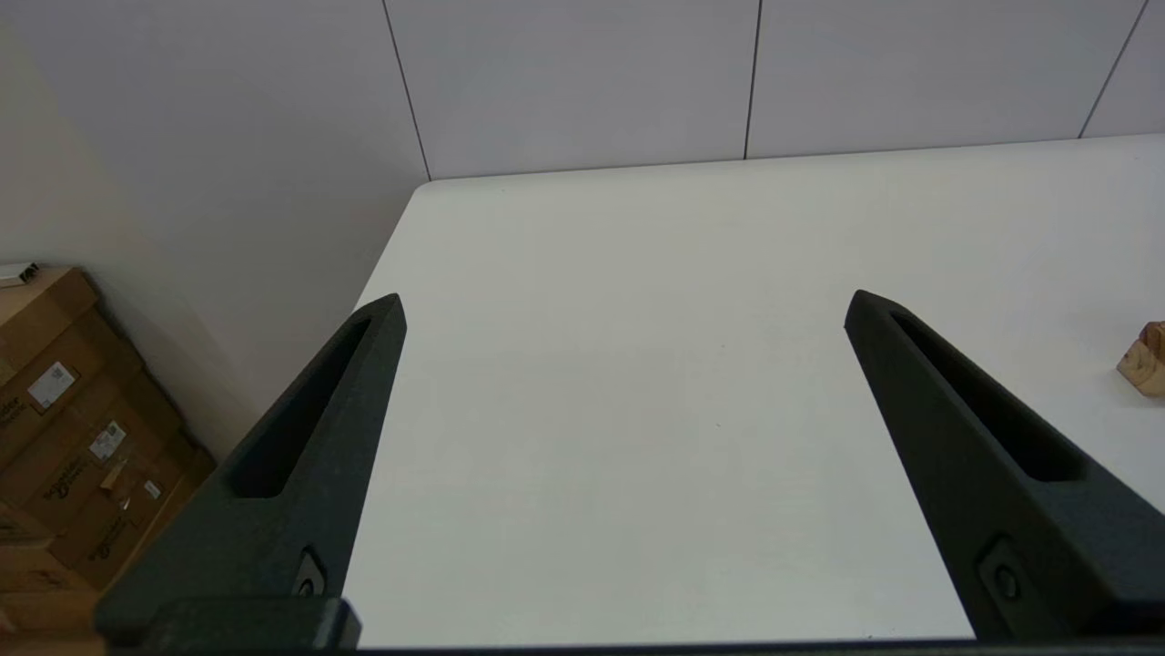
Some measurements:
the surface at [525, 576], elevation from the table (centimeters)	0
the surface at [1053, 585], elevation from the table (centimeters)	25
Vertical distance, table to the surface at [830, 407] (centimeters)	0
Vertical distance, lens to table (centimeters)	32
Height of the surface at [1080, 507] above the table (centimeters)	26
